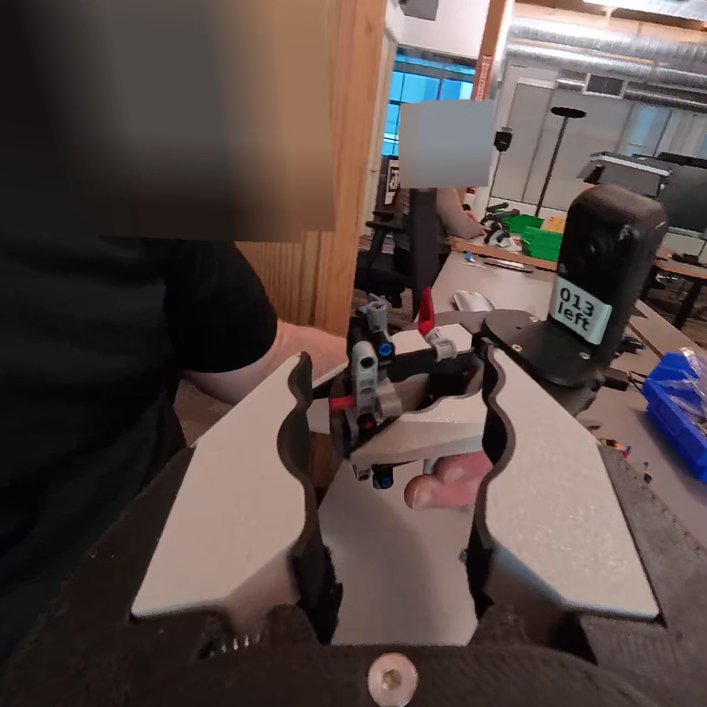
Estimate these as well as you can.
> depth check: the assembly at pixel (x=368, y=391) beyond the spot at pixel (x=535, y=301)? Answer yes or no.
No.
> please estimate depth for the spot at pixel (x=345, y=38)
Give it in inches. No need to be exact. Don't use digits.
Twenty-three inches.
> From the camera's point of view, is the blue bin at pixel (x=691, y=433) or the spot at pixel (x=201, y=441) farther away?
The blue bin at pixel (x=691, y=433).
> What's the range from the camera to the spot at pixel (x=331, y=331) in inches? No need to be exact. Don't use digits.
Thirty-one inches.
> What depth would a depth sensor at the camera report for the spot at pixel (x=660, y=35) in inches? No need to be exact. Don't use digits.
One hundred ninety-three inches.
